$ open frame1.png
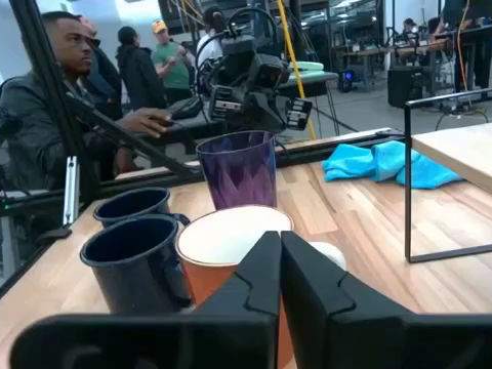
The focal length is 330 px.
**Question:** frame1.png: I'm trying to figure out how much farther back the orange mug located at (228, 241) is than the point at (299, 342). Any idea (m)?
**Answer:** Around 0.157 meters

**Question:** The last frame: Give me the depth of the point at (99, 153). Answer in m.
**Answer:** Around 0.790 meters

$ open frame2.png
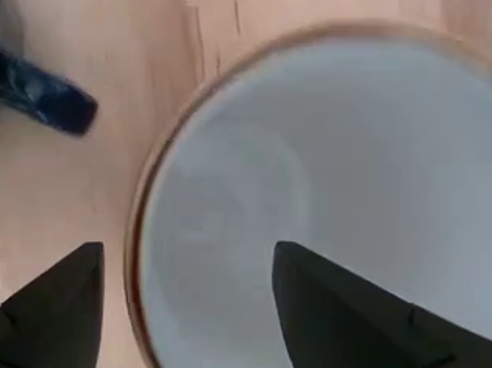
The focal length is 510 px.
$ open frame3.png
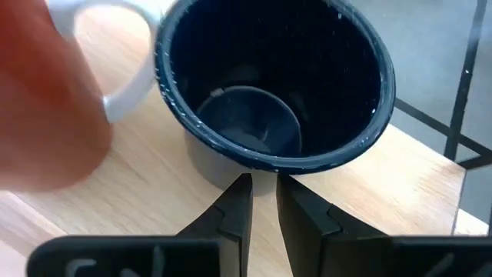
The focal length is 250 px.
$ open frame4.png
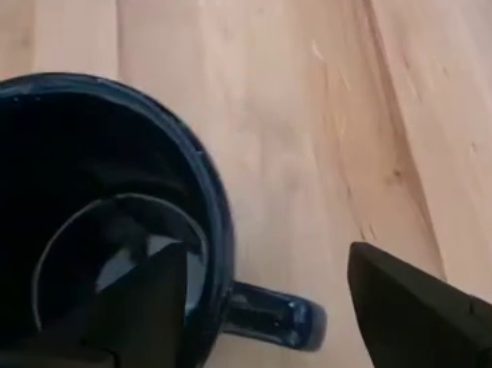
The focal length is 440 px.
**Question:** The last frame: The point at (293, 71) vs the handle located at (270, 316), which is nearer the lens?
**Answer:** The handle located at (270, 316)

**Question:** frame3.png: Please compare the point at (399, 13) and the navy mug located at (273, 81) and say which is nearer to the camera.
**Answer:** The navy mug located at (273, 81)

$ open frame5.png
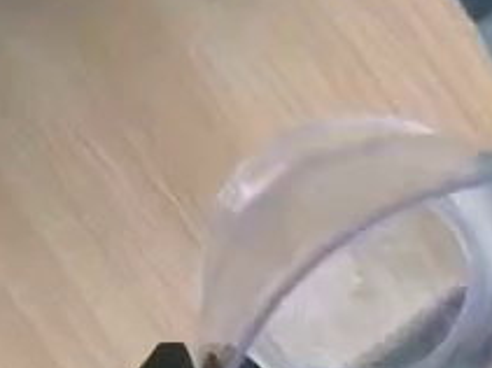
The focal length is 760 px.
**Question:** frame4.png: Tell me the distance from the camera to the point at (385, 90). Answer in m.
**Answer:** Around 0.214 meters

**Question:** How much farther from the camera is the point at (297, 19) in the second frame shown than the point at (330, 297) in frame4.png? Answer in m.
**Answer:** 0.035 meters

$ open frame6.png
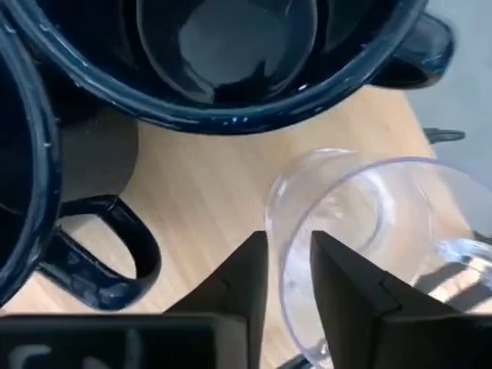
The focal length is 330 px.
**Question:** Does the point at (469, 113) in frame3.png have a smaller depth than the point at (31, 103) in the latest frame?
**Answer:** No

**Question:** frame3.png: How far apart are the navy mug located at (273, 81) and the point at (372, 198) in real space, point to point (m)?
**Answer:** Around 0.115 meters

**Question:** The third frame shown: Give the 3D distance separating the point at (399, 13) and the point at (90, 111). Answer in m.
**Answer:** Around 2.030 meters

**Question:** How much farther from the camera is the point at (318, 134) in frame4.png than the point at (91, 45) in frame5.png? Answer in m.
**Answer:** 0.027 meters

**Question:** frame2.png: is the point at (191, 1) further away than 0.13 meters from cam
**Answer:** Yes

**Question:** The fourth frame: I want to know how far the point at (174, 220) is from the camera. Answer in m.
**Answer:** Around 0.186 meters

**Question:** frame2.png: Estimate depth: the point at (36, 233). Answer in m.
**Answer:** Around 0.198 meters

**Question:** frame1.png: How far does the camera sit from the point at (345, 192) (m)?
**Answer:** Around 0.555 meters

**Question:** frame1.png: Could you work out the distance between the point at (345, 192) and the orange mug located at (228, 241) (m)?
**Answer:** Around 0.365 meters

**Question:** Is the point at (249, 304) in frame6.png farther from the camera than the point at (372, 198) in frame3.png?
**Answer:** No

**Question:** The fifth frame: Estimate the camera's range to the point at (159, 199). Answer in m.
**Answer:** Around 0.191 meters

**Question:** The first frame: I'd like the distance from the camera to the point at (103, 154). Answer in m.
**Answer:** Around 0.801 meters

